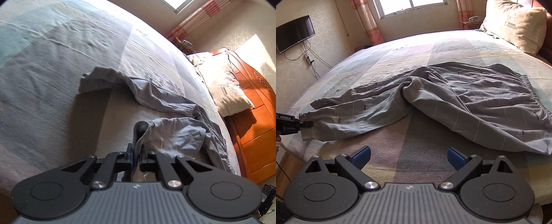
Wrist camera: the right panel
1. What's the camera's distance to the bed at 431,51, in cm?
62.5 centimetres from the camera.
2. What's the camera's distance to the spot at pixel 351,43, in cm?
227.3 centimetres from the camera.
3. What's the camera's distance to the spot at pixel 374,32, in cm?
213.6 centimetres from the camera.
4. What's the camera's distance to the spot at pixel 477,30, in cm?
110.3 centimetres from the camera.
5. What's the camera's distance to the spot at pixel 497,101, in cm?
23.7 centimetres from the camera.
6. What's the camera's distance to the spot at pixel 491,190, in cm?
4.7 centimetres from the camera.
